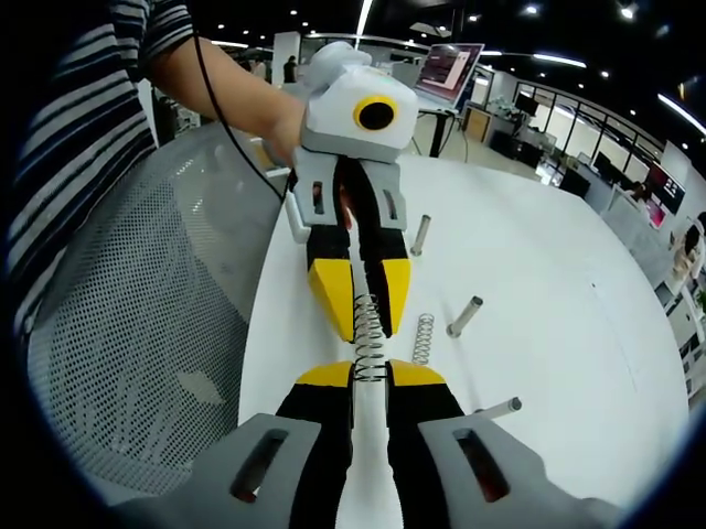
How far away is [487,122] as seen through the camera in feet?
11.963

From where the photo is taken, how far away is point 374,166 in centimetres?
16.5

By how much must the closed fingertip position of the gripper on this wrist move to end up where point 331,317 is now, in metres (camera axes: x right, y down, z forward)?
(-0.021, -0.029, 0.005)

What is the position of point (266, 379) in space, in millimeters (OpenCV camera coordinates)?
(-83, 103, 173)

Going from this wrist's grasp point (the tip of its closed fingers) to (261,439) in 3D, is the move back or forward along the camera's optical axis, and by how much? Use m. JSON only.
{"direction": "back", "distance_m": 0.080}

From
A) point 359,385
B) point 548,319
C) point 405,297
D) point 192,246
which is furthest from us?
point 548,319

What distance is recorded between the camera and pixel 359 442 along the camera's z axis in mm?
143

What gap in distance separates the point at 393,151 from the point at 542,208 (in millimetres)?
595

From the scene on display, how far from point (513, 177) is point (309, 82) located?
2.508 feet

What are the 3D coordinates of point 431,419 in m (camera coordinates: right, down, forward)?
(0.022, 0.050, 0.059)

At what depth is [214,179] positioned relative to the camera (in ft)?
0.797

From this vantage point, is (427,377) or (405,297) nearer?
(427,377)

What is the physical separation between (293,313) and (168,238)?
0.158 m

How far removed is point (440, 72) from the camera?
557mm

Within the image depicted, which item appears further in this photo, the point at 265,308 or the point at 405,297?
the point at 265,308

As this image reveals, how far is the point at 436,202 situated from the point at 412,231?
0.122 metres

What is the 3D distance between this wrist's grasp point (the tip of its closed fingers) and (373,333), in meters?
0.022

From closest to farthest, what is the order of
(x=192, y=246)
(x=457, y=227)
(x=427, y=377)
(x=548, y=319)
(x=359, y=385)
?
(x=427, y=377) < (x=359, y=385) < (x=192, y=246) < (x=548, y=319) < (x=457, y=227)

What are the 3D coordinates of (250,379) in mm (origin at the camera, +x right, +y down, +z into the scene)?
(-97, 104, 170)

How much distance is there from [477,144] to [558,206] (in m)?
4.388

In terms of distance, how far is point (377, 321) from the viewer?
13.2 centimetres

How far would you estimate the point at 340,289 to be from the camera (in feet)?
0.423

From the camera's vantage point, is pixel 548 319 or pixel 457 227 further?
pixel 457 227

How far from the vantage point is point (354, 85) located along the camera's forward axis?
0.106m

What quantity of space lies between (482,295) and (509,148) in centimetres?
498.3

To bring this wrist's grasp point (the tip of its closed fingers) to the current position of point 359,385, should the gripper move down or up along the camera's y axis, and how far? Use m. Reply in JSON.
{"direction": "down", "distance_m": 0.044}

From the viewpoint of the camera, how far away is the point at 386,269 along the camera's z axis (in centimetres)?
14.2
